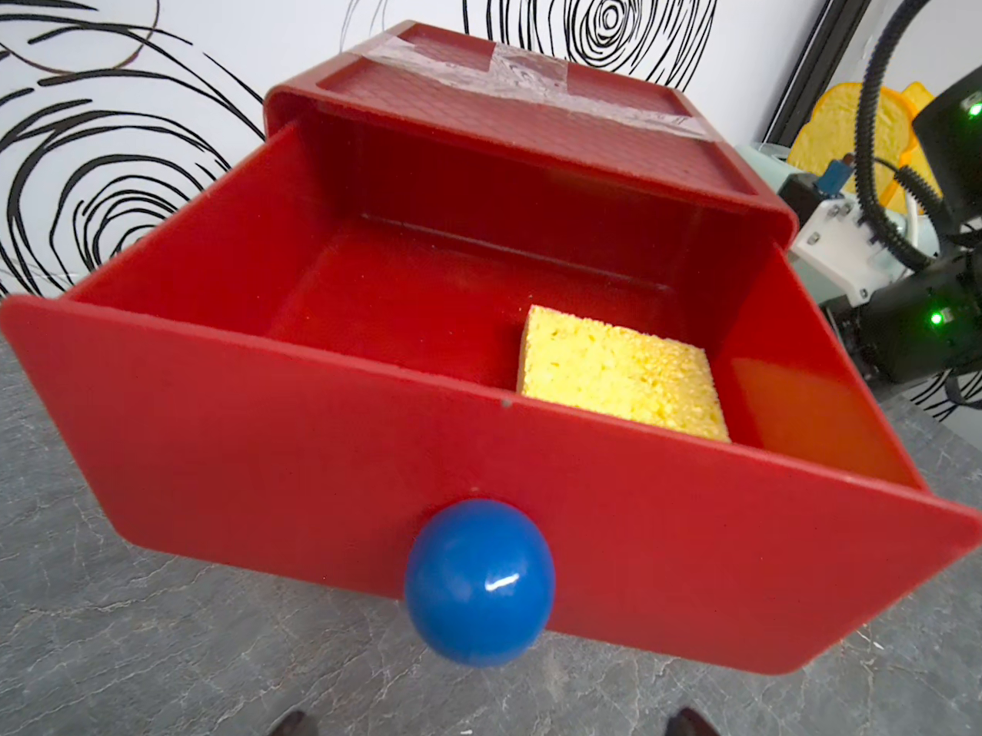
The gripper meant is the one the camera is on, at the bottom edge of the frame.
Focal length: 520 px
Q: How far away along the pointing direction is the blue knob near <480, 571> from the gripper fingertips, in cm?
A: About 1 centimetre
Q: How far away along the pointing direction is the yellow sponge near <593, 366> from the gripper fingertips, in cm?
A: About 12 centimetres
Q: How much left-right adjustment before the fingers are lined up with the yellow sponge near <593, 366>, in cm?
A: Right by 4 centimetres
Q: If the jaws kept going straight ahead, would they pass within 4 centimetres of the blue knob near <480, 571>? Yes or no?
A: Yes
